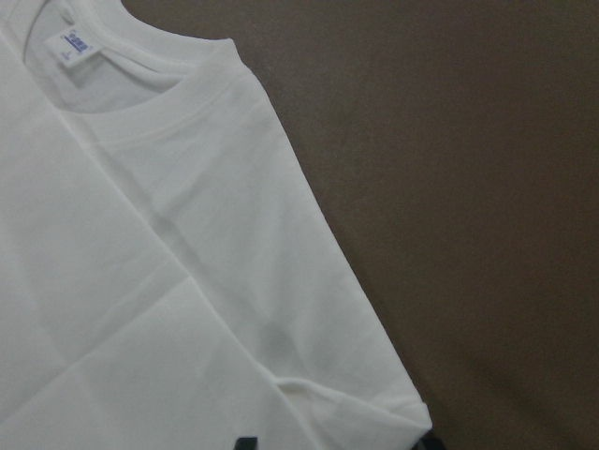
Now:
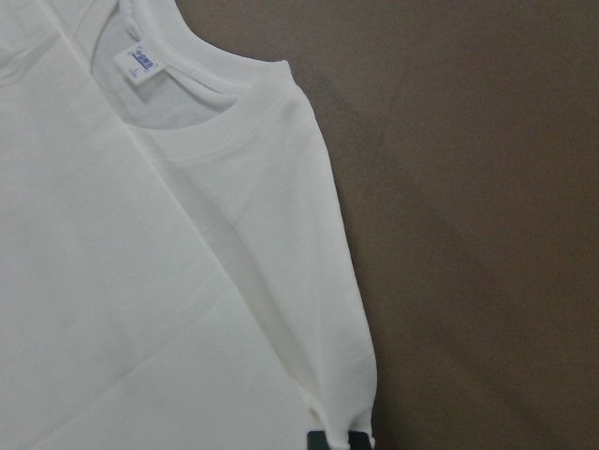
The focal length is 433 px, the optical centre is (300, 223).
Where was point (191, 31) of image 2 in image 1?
[128, 12]
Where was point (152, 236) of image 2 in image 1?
[85, 226]
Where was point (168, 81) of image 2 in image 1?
[104, 64]
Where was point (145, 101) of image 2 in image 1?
[80, 86]
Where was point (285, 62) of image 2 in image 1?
[231, 40]
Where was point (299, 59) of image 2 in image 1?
[242, 35]
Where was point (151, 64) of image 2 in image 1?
[85, 46]
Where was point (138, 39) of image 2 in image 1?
[72, 23]
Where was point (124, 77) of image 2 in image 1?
[58, 62]
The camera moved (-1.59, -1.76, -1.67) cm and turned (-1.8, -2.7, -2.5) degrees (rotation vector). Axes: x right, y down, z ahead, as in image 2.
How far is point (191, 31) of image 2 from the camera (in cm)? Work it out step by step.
Match in image 1: (128, 12)
Lens distortion: small
With the camera's turn undone = (128, 12) rotated by (1.8, 2.7, 2.5) degrees = (158, -8)
Disparity in y = -8 − 31 = -39 px
Pixels from centre = -8 − 223 = -231 px
Depth = (focal length × move down − pixels from centre × move ahead) / disparity = (433 × (-1.76) − (-231) × (-1.67)) / (-39) = (-762.08 − 385.77) / (-39) = -1147.85 / (-39) = 29.4 cm
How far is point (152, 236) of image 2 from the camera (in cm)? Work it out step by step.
Match in image 1: (85, 226)
Lens distortion: small
With the camera's turn undone = (85, 226) rotated by (1.8, 2.7, 2.5) degrees = (110, 204)
Disparity in x = 110 − 152 = -42 px
Pixels from centre = 110 − 300 = -190 px
Depth = (focal length × move right − pixels from centre × move ahead) / disparity = (433 × (-1.59) − (-190) × (-1.67)) / (-42) = (-688.47 − 317.3) / (-42) = -1005.77 / (-42) = 23.9 cm
